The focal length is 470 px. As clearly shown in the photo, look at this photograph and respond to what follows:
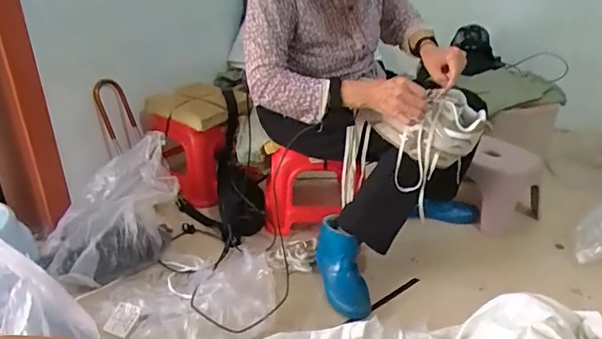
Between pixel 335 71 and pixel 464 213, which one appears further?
pixel 464 213

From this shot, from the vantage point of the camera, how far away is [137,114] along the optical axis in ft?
4.753

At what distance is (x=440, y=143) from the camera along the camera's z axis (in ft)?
3.269

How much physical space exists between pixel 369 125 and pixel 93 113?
79.3cm

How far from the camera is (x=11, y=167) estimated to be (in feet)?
3.916

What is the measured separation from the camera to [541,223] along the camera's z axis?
1.403 m

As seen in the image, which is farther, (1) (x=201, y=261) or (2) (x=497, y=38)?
(2) (x=497, y=38)

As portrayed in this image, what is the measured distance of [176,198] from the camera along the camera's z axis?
1.426 m

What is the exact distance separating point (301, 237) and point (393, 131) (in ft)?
1.483

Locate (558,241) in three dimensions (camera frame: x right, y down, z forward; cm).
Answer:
(73.4, 20.4, 134.9)

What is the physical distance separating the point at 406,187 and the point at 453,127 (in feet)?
0.541

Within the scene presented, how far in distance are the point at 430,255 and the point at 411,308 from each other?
17.6 centimetres

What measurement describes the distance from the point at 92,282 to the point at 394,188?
2.465 feet

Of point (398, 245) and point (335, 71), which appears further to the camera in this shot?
point (398, 245)

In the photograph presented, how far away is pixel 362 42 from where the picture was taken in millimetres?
1091

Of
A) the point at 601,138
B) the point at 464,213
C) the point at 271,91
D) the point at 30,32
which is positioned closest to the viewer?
the point at 271,91

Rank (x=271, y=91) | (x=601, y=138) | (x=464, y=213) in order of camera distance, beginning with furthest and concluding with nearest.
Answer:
(x=601, y=138) → (x=464, y=213) → (x=271, y=91)

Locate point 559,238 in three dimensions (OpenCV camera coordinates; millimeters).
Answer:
(747, 198, 1367)

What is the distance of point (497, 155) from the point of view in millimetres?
1402

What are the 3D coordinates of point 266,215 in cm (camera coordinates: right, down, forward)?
(-9.7, 13.0, 134.7)

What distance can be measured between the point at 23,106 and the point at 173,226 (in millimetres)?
495

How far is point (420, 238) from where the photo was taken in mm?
1271

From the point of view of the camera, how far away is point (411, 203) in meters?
1.075
